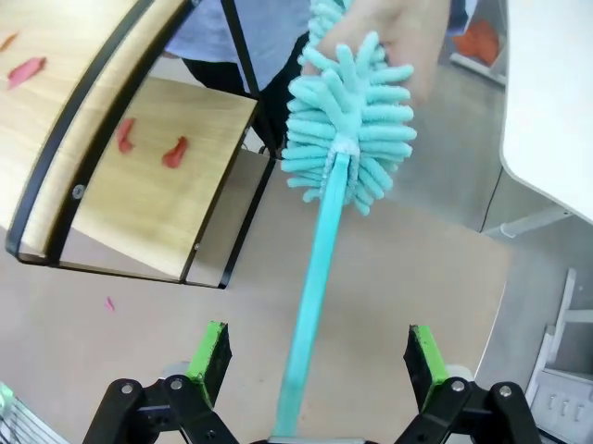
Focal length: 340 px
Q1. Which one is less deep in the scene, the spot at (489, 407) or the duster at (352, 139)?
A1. The spot at (489, 407), it seems.

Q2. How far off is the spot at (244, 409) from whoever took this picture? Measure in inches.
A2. 16.8 in.

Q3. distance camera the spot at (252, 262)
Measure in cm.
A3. 46.4 cm or so.

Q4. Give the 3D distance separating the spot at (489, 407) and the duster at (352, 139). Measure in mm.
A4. Close to 141 mm.

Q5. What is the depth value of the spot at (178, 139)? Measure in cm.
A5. Approximately 33.0 cm.

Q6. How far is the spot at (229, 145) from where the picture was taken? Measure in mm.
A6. I'd estimate 325 mm.

